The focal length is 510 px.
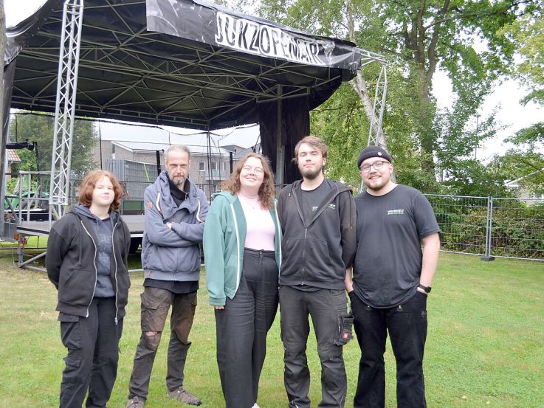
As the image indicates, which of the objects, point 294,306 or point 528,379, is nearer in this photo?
point 294,306

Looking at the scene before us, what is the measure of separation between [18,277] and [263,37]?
15.8 ft

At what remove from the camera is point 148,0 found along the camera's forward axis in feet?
18.2

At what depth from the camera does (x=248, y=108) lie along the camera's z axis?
489 inches

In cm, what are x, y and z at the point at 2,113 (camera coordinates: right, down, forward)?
(-396, -134, 723)

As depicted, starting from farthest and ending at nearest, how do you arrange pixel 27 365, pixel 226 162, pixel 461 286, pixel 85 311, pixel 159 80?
pixel 226 162 > pixel 159 80 > pixel 461 286 > pixel 27 365 > pixel 85 311

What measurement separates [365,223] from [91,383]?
178 centimetres

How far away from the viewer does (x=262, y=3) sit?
16.6 m

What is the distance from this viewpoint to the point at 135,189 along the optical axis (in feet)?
37.3

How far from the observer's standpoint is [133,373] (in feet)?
9.90

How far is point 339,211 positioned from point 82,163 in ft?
31.9

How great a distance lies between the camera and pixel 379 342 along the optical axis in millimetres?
2909

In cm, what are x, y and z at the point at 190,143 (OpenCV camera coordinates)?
(-214, -158, 1310)

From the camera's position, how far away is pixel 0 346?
12.9 ft

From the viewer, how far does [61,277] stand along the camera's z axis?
259 cm

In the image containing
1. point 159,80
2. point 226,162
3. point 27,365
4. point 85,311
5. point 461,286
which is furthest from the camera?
point 226,162

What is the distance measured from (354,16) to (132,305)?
12665 millimetres

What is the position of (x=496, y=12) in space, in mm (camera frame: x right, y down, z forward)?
(7173, -6129, 16646)

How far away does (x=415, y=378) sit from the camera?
2.81m

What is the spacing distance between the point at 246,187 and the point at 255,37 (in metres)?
4.42

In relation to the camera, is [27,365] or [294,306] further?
[27,365]

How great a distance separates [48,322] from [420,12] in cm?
1551

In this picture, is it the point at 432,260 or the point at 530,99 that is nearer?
the point at 432,260
